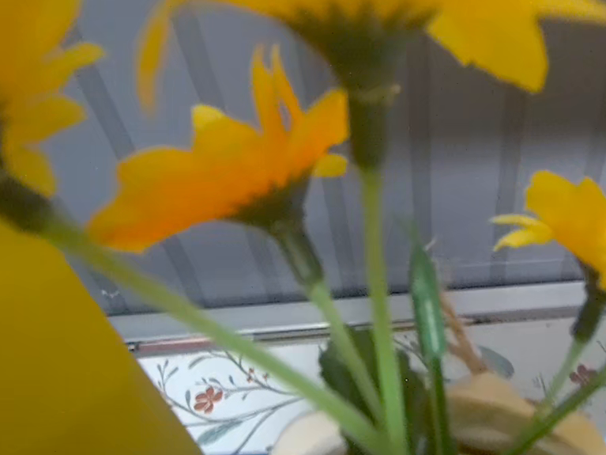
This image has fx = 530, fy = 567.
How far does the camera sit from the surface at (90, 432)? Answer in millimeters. 131 millimeters
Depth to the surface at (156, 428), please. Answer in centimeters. 15.3 centimeters
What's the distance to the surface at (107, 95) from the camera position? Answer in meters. 0.304 meters
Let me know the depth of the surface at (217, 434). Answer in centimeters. 34.4 centimeters
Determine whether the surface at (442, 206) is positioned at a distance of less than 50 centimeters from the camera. Yes
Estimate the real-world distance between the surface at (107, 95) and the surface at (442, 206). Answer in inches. 7.6 inches
